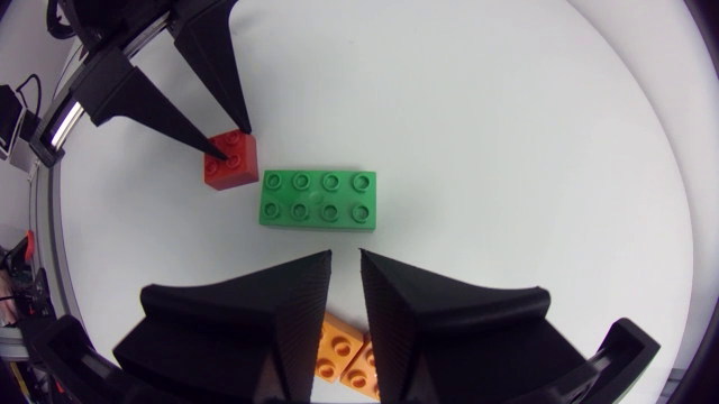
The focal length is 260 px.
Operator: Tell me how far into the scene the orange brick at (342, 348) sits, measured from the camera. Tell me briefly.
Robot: Roughly 11.5 cm from the viewpoint.
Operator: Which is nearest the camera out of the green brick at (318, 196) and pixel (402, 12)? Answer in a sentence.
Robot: I'd say the green brick at (318, 196).
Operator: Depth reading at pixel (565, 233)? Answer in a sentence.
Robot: It's about 14.2 cm away.
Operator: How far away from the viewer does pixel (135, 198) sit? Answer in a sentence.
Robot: It's 15.9 cm away.
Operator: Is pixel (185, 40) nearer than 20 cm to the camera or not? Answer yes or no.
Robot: yes
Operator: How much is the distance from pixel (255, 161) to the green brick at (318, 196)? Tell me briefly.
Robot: roughly 5.5 cm
